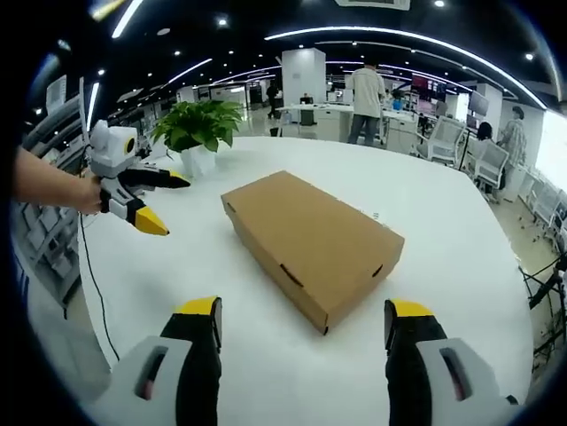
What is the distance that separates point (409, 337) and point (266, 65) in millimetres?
7005

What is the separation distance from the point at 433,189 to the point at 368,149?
401 millimetres

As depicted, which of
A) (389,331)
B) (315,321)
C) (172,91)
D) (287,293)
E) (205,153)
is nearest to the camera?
(389,331)

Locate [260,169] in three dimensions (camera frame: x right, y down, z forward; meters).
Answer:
(-0.137, -0.175, 0.658)

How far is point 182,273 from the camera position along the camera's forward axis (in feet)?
0.982

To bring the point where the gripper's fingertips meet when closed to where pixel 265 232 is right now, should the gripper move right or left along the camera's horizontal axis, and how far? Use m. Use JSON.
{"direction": "left", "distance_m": 0.055}

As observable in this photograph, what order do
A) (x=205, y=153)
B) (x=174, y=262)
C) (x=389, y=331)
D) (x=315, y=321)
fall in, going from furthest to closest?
(x=205, y=153)
(x=174, y=262)
(x=315, y=321)
(x=389, y=331)

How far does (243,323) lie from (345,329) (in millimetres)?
145

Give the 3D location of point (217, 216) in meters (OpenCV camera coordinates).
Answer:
(-0.200, 0.000, 0.438)

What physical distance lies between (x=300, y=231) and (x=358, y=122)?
2.483 metres

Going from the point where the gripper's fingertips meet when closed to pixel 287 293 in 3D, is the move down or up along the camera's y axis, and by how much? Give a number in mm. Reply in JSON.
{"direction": "down", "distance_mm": 53}

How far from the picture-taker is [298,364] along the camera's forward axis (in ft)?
0.601

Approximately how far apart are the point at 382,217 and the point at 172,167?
3.283 ft

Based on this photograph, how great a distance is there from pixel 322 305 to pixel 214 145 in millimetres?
651

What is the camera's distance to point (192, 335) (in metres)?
0.063

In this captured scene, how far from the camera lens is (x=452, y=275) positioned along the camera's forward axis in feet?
0.842

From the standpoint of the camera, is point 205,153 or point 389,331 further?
point 205,153

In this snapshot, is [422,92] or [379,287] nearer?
[379,287]

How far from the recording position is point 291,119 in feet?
15.199

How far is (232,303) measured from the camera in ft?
0.843

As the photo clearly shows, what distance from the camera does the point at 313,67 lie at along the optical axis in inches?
161.31

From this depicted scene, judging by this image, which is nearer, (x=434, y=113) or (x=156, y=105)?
(x=434, y=113)

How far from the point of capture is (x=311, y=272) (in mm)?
196

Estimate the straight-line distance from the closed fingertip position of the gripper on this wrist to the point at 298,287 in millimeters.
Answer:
67

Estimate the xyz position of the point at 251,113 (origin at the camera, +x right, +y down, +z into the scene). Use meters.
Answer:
(-1.545, -3.459, 5.412)

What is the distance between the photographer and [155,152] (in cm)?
107.1

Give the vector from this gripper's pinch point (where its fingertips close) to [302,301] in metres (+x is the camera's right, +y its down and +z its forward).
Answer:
(-0.005, 0.045, 0.078)
